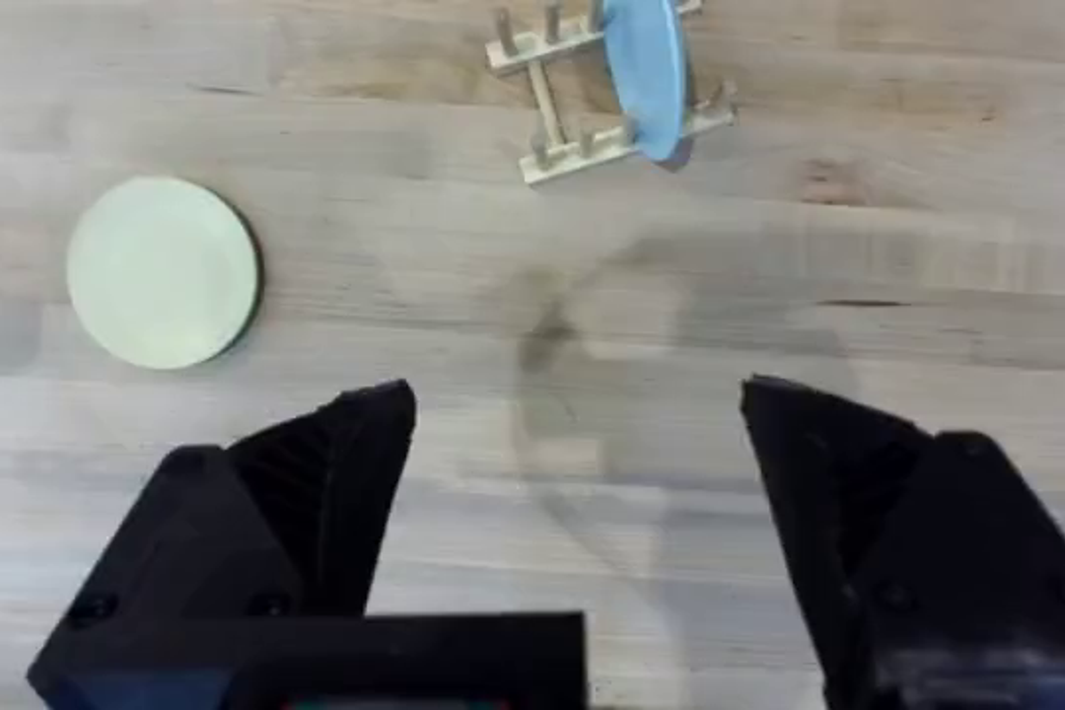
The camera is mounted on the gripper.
[INFO] estimated width of the yellow plate: 12.2 centimetres.
[INFO] camera range to the rack: 41.7 centimetres.
